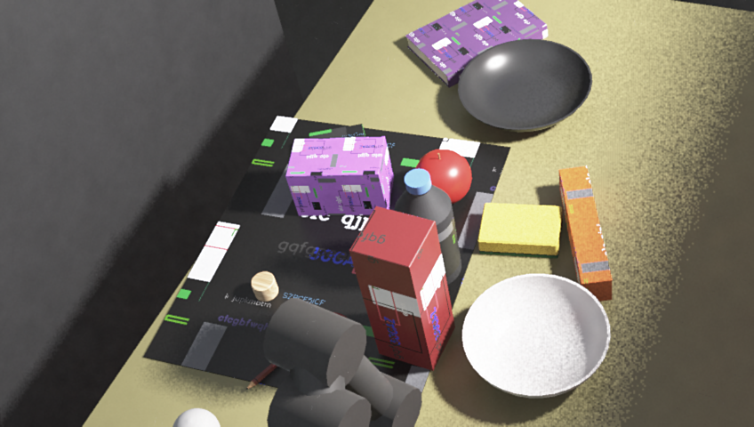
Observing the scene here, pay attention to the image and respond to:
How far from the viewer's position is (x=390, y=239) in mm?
1140

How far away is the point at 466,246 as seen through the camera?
4.522 feet

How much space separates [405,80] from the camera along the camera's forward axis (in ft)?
5.299

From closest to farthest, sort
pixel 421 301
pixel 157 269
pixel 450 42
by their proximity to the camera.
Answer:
pixel 421 301, pixel 450 42, pixel 157 269

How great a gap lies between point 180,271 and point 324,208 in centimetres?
61.3

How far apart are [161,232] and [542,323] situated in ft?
2.791

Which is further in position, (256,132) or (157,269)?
(256,132)

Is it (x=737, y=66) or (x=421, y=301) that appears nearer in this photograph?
(x=421, y=301)

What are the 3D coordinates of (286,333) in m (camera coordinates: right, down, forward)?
(-0.075, 0.099, 0.871)

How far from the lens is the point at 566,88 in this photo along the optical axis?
1533mm

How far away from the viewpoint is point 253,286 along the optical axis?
136.1 cm

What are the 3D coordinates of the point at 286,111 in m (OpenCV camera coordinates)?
(-0.188, -0.212, 2.196)

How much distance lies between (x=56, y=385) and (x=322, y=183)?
632 mm

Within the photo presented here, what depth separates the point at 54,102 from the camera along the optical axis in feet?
5.127

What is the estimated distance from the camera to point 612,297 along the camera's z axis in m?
1.284

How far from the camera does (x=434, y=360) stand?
1.255 metres

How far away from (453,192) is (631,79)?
0.350m
